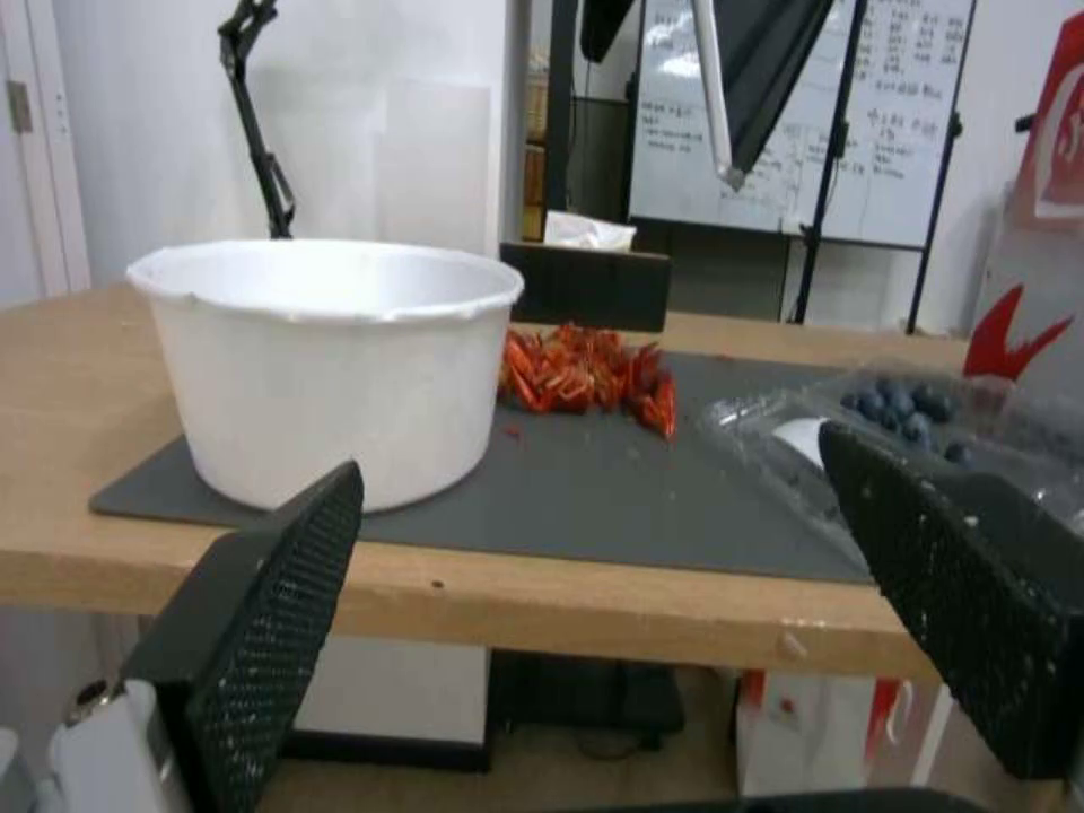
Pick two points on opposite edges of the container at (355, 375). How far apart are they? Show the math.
Physical span ≈ 17.5 cm
Edges: (169, 370), (496, 380)
Span in the image = √((496 − 169)² + (380 − 370)²) = 327 px
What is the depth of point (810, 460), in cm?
36.5
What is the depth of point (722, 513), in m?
0.341
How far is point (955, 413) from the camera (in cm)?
44.3
